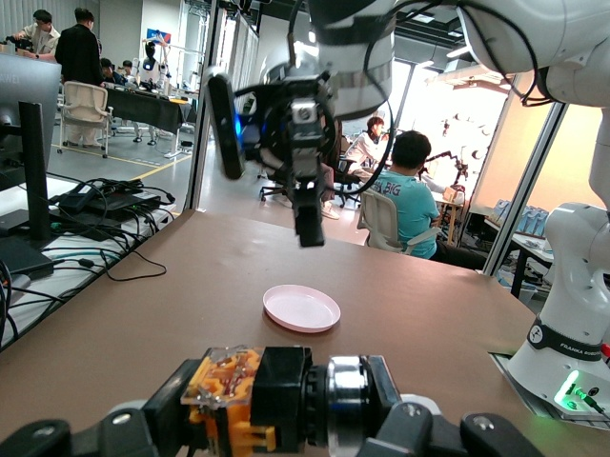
Input: Estimate the camera's range to the spot at (338, 347). Reply in plain English.
Output: Roughly 794 mm.
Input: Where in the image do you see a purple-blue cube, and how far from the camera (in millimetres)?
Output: This image doesn't seem to have a purple-blue cube in it.
Input: I'm trying to figure out if the spot at (301, 80) or the spot at (429, 355) is closer to the camera. Which? Reply in plain English.
Output: That's the spot at (301, 80).
Input: What's the distance between the pink plate at (302, 307) and the spot at (290, 420)? Reply in plain English.
Output: ~801 mm
